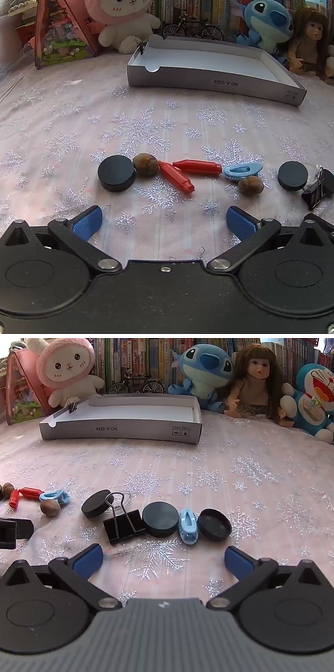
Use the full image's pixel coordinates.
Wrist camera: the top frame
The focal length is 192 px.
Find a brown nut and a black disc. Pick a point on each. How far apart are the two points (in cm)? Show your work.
Brown nut: pixel (146, 164), depth: about 16.8 cm
Black disc: pixel (116, 177), depth: about 16.1 cm
Offset in the image plane: about 2.7 cm
Depth offset = 16.8 - 16.1 = 0.7 cm
Total distance = sqrt(offset in the image plane^2 + depth offset^2) = sqrt(2.7^2 + 0.7^2) = 2.8 cm
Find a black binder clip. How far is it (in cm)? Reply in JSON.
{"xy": [314, 191], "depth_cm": 14.8}
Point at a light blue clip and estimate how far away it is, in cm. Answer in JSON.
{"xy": [242, 171], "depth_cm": 16.9}
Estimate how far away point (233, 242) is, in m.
0.136
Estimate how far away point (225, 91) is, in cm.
27.2
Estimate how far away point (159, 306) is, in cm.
4.2
